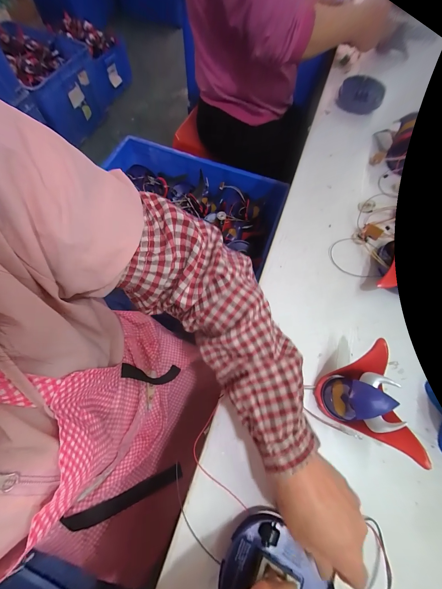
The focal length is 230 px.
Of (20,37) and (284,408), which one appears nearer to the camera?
(284,408)

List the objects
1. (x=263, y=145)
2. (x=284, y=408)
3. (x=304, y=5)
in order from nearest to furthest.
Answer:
(x=284, y=408)
(x=304, y=5)
(x=263, y=145)

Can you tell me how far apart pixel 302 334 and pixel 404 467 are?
0.199 metres

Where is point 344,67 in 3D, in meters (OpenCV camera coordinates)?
(0.347, -0.637, 0.642)

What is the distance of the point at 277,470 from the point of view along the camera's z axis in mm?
203

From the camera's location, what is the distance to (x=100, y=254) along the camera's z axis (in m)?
0.160

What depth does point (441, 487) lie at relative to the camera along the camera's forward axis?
280mm

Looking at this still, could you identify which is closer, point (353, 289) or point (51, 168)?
point (51, 168)

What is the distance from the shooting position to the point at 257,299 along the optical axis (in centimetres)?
23.3

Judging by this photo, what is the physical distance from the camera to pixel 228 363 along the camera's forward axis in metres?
0.223

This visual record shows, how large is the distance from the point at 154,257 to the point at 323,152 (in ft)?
1.739

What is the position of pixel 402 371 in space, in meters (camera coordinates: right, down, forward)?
(0.264, 0.112, 0.334)

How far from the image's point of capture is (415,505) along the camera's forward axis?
27.3cm

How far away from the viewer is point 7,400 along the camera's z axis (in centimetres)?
14.8

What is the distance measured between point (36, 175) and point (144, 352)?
1.207 ft

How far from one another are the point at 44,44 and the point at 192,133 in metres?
1.043

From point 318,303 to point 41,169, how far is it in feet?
1.209

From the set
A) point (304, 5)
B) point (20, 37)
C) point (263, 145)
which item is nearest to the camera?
point (304, 5)

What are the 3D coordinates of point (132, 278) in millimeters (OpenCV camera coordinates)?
(-76, -13, 195)

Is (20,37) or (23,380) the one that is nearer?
(23,380)

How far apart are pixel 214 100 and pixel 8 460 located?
2.869 ft

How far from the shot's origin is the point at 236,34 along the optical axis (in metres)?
0.578

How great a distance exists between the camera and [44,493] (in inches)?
6.71
